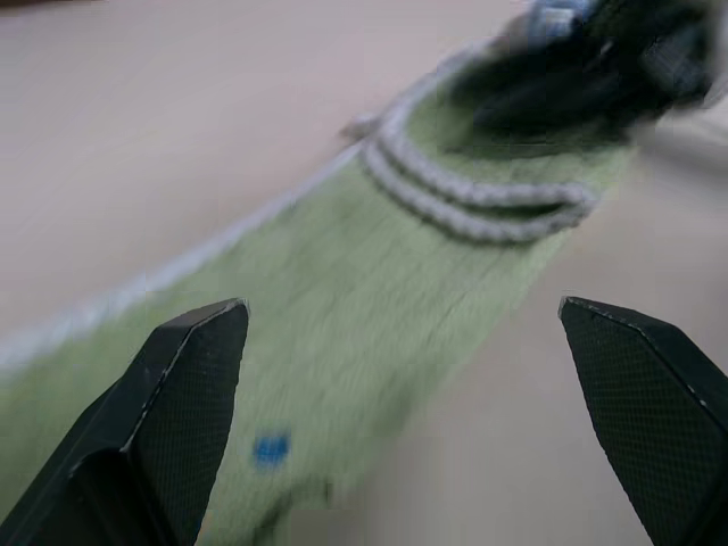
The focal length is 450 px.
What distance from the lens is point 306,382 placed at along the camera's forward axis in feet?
0.49

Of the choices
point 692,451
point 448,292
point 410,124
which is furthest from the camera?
point 410,124

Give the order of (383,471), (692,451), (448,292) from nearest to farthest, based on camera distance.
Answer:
1. (692,451)
2. (383,471)
3. (448,292)

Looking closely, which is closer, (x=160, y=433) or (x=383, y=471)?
(x=160, y=433)

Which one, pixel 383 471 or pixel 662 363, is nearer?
pixel 662 363

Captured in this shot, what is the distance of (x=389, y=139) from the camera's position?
0.781 ft

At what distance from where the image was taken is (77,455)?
54 mm

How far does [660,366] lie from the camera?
0.222 ft

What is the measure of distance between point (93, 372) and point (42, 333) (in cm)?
2.9

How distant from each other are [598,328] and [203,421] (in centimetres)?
7.5

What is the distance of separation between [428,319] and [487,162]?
3.98 inches

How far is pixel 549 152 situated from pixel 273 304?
0.531ft

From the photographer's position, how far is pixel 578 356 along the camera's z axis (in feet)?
0.31

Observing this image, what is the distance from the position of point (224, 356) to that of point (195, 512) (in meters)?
0.03

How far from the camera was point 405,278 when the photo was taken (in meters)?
0.18

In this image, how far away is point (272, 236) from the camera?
0.19 m

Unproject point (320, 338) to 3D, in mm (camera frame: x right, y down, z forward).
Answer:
(-16, 23, 161)

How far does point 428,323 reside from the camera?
17.0 centimetres

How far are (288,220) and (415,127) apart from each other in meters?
0.10

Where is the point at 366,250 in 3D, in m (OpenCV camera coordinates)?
(0.001, -0.010, 0.191)

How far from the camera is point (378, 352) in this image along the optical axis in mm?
161

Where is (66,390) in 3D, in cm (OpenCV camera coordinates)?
(-9.4, 3.7, 14.0)
